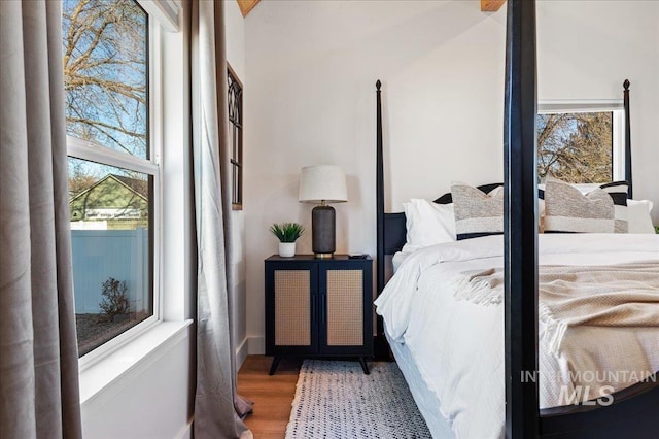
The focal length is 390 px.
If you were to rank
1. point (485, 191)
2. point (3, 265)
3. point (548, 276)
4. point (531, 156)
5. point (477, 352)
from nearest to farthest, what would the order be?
point (3, 265) < point (531, 156) < point (477, 352) < point (548, 276) < point (485, 191)

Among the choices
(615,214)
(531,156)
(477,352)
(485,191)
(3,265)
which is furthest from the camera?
(485,191)

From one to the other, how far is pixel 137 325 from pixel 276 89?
2093mm

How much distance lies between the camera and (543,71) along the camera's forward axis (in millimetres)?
3107

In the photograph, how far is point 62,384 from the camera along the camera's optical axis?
759mm

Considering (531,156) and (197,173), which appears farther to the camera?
(197,173)

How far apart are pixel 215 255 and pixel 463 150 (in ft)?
7.19

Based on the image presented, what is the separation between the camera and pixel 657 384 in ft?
2.81

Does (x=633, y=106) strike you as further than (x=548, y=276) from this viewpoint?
Yes

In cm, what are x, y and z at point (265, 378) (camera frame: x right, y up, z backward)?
(-42, -103, -249)

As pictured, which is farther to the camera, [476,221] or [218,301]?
[476,221]

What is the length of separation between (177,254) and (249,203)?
1.34 meters

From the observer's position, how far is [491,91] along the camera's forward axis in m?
3.06

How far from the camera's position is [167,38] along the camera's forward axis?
5.58ft

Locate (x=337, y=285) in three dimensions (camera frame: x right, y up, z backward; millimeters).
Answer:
(52, -445, -2588)

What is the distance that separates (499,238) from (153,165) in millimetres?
1743

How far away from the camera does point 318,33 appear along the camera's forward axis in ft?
9.93

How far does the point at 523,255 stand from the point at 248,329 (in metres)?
2.51

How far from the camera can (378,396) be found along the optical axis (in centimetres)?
220

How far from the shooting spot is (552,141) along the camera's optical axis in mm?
3021

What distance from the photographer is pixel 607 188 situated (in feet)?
8.75

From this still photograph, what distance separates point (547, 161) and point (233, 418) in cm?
277

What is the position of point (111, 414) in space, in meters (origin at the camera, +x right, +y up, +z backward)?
(-0.64, -0.57, -1.13)
